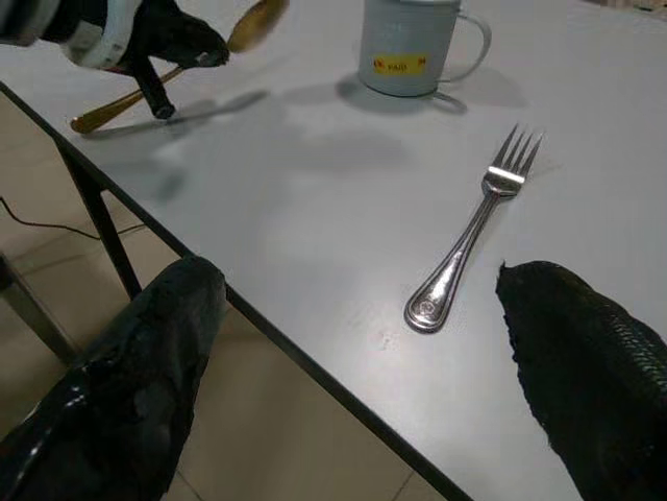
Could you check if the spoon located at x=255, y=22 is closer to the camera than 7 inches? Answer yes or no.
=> no
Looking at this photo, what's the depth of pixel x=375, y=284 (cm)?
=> Estimated at 22.9 centimeters.
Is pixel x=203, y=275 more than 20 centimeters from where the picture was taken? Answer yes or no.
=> no
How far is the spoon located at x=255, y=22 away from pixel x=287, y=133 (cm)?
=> Approximately 9.0 centimeters.
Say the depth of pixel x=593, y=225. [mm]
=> It's roughly 266 millimeters from the lens.
